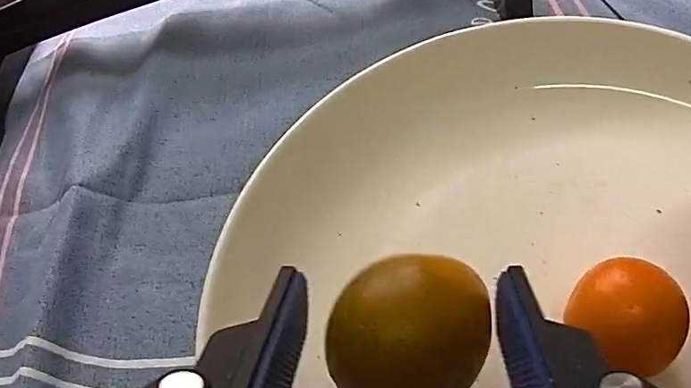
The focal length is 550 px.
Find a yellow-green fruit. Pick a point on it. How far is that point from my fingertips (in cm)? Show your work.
Where the fingertips would meet: pixel (399, 290), depth ≈ 13.1 cm
Yellow-green fruit: pixel (409, 327), depth ≈ 10.3 cm
Ahead = object depth - fingertip depth = 10.3 - 13.1 = -2.8 cm
Right of the fingertips ≈ 0.2 cm
Down from the fingertips ≈ 0.0 cm
Total distance = √(ahead² + right² + down²) = √((-2.8)² + 0.2² + 0.0²) = 2.8 cm
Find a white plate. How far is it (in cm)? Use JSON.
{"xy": [549, 146], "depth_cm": 22.2}
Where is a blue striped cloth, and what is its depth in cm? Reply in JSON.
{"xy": [41, 275], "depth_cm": 19.3}
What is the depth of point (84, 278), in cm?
20.0
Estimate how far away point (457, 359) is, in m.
0.10
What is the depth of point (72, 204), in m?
0.21
